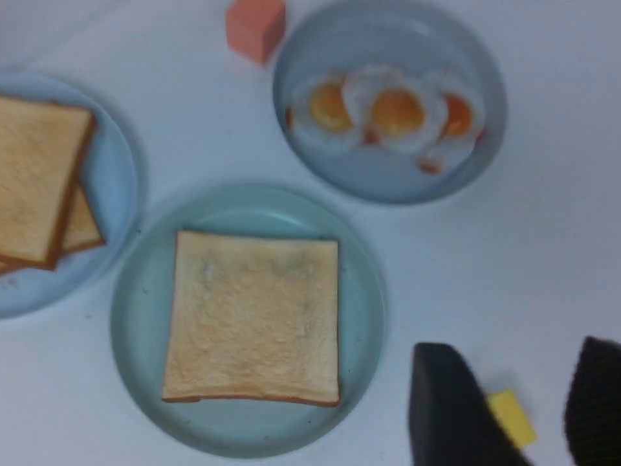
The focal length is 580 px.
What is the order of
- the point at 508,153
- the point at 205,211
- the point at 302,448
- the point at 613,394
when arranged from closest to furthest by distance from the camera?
the point at 613,394 → the point at 302,448 → the point at 205,211 → the point at 508,153

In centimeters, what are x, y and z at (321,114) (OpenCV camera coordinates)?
(0.9, -9.5, 47.0)

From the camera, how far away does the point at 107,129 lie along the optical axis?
453mm

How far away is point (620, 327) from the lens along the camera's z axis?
43.9 centimetres

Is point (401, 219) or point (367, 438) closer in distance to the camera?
point (367, 438)

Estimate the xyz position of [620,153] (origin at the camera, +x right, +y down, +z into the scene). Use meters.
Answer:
(0.256, -0.066, 0.496)

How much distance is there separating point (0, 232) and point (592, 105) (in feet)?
1.569

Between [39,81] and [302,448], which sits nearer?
[302,448]

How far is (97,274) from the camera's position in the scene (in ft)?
1.319

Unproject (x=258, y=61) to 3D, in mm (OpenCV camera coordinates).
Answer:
(-43, -142, 487)

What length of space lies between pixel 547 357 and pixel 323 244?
0.179 meters

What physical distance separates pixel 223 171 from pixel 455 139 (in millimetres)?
186

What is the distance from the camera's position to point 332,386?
0.383 m

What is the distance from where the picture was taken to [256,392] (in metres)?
0.375

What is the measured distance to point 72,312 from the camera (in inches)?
15.90

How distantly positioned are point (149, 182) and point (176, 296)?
10.2cm

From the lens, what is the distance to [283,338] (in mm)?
389

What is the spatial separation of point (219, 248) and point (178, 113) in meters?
0.131

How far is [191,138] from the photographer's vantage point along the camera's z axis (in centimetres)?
46.3

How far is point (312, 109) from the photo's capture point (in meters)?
0.472

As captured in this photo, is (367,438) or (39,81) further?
(39,81)

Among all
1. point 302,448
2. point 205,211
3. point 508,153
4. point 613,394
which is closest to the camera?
point 613,394

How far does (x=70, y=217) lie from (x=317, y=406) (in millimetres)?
216
